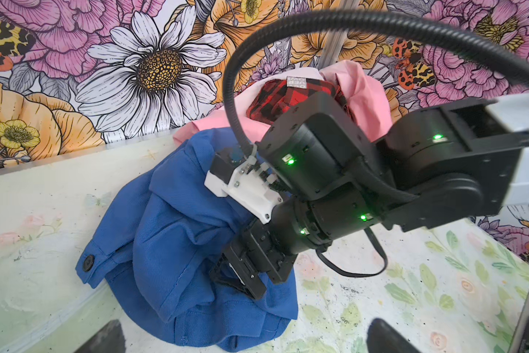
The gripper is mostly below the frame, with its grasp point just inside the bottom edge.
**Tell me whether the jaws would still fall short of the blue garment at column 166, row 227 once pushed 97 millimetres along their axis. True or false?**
True

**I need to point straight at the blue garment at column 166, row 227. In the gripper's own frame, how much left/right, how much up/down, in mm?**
left: 91, down: 72

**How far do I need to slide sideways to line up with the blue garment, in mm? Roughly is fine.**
left: 91

